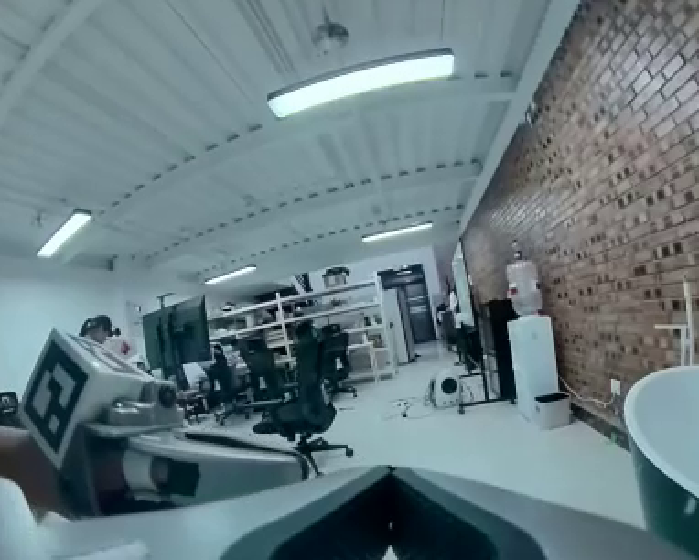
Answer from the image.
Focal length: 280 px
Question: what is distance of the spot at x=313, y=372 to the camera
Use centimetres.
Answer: Looks like 192.6 cm.

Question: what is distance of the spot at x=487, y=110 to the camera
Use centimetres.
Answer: Looks like 238.7 cm.

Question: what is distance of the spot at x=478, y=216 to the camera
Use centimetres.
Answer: Looks like 369.5 cm.

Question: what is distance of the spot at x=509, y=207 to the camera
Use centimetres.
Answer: Looks like 252.0 cm.

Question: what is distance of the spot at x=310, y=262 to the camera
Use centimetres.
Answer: Looks like 490.2 cm.

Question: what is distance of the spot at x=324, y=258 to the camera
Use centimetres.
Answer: Looks like 485.7 cm.

